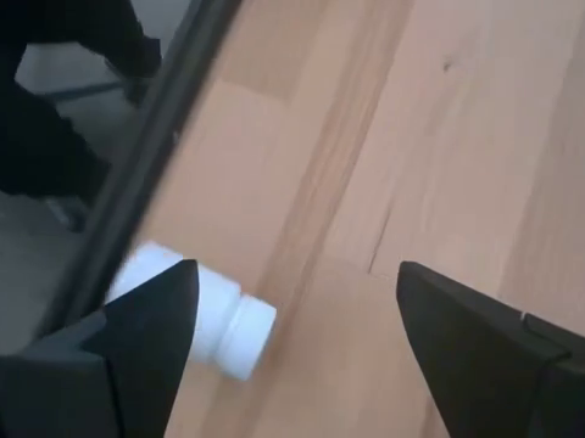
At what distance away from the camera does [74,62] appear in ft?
2.83

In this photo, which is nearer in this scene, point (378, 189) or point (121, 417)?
point (121, 417)

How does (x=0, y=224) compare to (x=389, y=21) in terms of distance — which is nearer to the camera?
(x=389, y=21)

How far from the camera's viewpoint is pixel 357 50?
22.7cm

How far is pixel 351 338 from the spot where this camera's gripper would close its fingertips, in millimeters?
105

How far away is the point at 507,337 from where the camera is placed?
70 millimetres

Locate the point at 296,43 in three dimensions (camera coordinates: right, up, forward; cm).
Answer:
(0.2, 10.0, 22.5)

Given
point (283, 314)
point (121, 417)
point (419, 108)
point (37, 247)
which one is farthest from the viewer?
point (37, 247)

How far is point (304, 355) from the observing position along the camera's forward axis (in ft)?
0.65

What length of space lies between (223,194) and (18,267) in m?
0.86

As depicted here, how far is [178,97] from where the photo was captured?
207mm

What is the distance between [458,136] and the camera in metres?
0.22

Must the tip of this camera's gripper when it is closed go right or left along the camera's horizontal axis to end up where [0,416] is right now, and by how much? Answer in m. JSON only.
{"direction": "left", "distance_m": 0.029}

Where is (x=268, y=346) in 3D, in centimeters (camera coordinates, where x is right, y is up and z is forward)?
(-1.2, -6.3, 19.7)

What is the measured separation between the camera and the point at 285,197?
21.0 centimetres

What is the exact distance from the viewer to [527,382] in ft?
0.22

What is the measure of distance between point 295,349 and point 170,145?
124 mm

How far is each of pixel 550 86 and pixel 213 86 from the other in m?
0.19

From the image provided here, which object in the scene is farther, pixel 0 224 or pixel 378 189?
pixel 0 224

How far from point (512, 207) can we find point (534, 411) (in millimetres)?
177

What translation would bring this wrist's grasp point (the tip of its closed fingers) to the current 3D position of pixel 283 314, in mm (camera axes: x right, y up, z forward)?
(-6, -30, 91)

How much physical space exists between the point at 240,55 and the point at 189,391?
0.18 m

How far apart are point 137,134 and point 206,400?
13.9cm

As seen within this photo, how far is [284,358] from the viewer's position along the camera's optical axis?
197 millimetres

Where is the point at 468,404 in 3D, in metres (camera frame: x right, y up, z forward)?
(0.034, -0.036, 0.081)

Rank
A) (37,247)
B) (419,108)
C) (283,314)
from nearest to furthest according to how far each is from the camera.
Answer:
(283,314), (419,108), (37,247)

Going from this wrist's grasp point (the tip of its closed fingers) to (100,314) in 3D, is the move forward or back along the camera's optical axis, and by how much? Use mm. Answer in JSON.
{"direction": "back", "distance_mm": 39}
